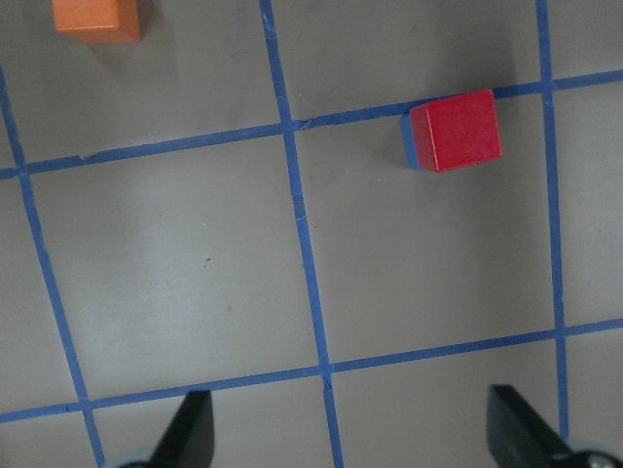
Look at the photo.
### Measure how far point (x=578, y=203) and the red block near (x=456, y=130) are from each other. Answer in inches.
7.4 in

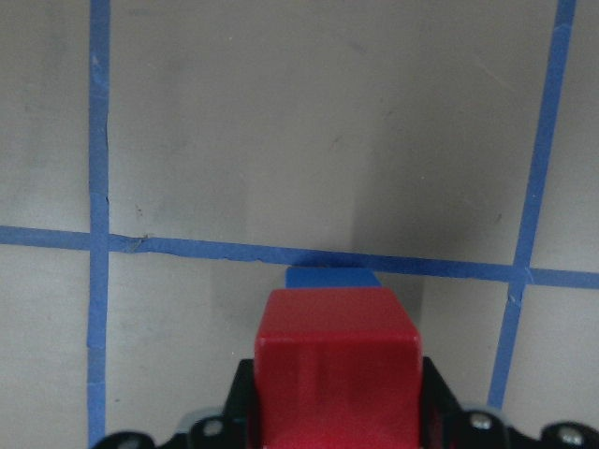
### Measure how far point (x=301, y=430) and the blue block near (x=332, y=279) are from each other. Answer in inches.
3.8 in

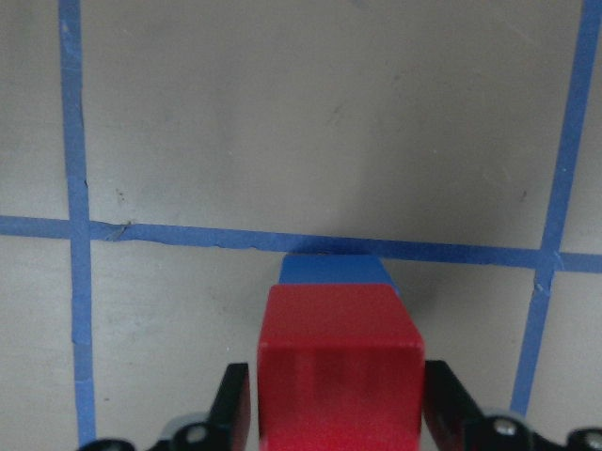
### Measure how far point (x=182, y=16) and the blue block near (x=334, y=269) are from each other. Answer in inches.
5.3 in

